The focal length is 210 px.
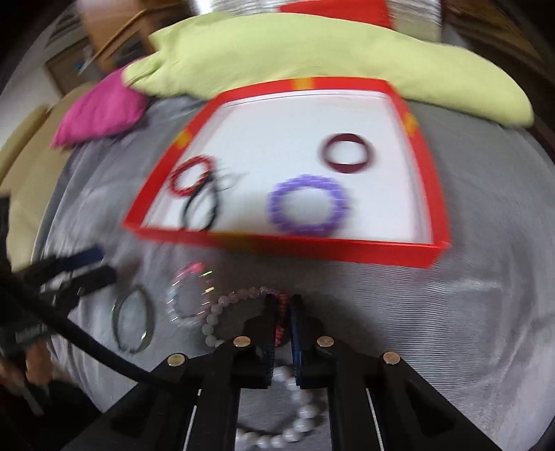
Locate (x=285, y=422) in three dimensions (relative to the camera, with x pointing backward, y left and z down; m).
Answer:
(-0.094, -0.003, 0.104)

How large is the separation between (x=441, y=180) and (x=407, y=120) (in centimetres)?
7.0

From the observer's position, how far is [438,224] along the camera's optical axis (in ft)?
0.338

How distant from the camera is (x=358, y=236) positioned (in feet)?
0.447

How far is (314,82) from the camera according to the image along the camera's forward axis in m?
0.240

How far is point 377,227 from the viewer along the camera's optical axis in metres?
0.136

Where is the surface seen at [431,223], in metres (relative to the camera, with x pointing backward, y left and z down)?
(-0.115, -0.100, -0.014)

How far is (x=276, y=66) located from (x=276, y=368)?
0.390 metres

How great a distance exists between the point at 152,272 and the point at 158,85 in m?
0.437

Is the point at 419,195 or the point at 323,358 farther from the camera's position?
the point at 419,195

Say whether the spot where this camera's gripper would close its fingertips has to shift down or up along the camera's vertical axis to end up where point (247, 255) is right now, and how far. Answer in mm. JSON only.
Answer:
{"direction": "up", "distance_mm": 29}

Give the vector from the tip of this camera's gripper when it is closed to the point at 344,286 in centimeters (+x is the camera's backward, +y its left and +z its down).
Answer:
(0.3, -3.8, -1.1)

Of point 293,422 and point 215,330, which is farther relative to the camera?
point 215,330

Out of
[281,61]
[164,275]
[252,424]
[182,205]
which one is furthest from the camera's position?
[281,61]

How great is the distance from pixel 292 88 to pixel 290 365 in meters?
0.337

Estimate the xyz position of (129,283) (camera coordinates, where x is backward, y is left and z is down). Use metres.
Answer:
(-0.172, 0.151, 0.038)

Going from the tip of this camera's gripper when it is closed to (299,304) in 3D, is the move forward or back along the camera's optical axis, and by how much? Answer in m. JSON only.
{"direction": "back", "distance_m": 0.019}

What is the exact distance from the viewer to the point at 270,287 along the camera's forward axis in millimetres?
137

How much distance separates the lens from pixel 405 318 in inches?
4.18

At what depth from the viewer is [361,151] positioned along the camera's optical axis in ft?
0.563

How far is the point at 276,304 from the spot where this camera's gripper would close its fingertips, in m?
0.020

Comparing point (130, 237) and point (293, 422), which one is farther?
point (130, 237)

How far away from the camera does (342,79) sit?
225 millimetres

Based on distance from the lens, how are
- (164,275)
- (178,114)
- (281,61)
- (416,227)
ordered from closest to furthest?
1. (416,227)
2. (164,275)
3. (281,61)
4. (178,114)

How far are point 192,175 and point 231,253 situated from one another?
12.1 cm

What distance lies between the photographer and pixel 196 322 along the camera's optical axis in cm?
13.7

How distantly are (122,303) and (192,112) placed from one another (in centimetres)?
39.4
